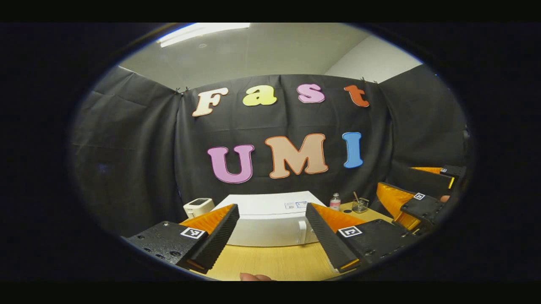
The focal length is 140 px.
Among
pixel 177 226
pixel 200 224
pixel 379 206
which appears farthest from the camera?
pixel 379 206

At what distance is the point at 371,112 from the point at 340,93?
0.877 ft

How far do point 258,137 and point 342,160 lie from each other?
540 millimetres

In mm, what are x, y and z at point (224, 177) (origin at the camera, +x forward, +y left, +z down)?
(761, 278, 160)

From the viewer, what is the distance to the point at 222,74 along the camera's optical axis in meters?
1.34

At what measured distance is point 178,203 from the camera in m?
0.74

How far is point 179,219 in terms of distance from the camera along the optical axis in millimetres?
715

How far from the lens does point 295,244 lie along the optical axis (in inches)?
15.21

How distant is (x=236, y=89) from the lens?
31.39 inches

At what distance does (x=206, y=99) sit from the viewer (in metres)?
0.79

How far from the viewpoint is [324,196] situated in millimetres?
749

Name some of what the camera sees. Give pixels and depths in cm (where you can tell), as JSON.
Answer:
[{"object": "door handle", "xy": [301, 231]}, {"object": "table", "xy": [275, 261]}, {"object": "microwave", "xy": [270, 219], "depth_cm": 39.6}, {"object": "small bottle", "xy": [335, 202], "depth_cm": 61.3}, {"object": "glass", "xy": [360, 205]}]

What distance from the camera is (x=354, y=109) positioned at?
0.74 m

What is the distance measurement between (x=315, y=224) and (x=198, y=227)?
10.2cm

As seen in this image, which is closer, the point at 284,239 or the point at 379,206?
the point at 284,239

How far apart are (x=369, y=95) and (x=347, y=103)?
0.22 m

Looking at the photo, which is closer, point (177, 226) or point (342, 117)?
point (177, 226)

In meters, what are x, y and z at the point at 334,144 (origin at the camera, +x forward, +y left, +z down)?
(0.767, -0.393, -0.071)
